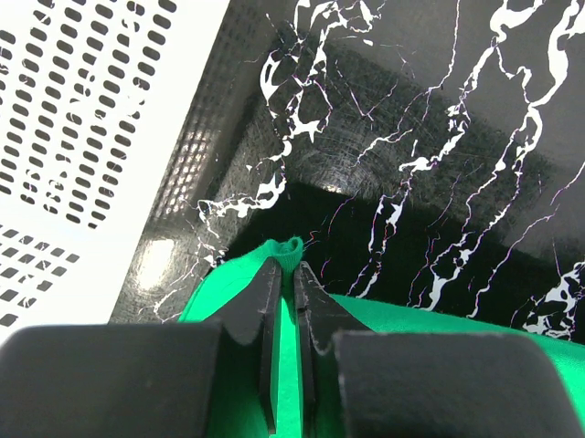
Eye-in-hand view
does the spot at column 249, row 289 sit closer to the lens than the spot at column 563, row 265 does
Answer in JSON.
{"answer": true}
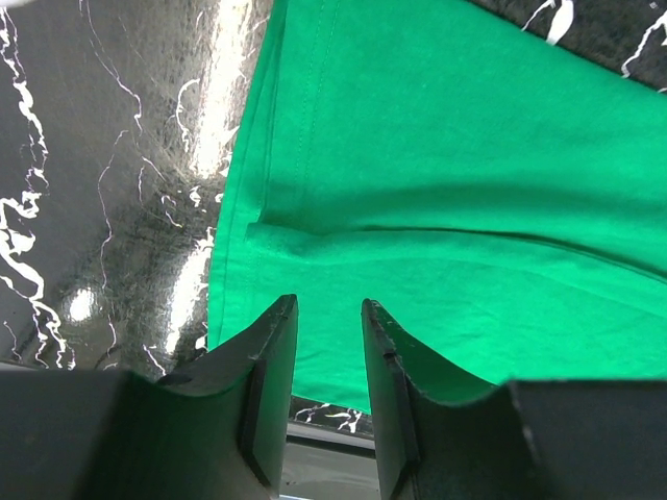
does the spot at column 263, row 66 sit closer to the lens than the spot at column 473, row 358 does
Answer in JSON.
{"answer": true}
